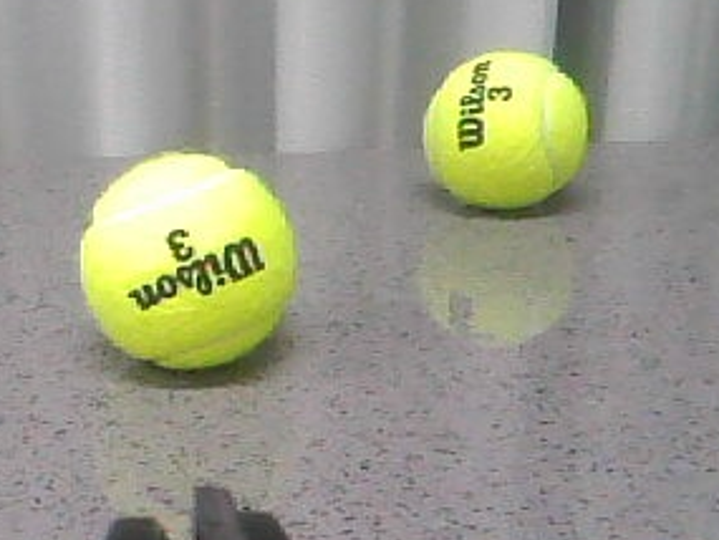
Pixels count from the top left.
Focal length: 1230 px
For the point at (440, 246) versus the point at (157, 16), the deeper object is the point at (157, 16).
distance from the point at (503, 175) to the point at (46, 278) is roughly 0.194m
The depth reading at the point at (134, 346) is 0.371m.
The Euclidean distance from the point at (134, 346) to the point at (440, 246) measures 0.174m.
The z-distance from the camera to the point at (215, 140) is 0.678m.
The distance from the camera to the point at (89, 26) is 0.633m.
